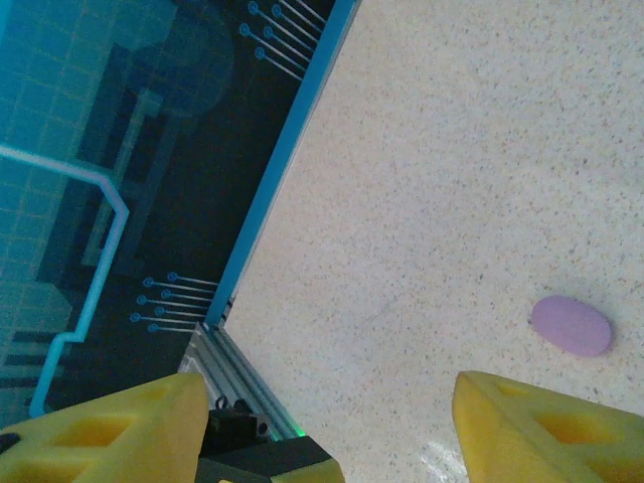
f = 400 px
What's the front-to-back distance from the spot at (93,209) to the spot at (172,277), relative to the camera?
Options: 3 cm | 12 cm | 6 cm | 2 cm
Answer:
12 cm
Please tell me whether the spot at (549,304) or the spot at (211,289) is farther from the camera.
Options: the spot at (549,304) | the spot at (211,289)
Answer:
the spot at (211,289)
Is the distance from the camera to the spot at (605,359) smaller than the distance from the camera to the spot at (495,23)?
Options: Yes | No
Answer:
Yes
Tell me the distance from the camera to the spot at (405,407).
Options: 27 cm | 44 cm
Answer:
44 cm
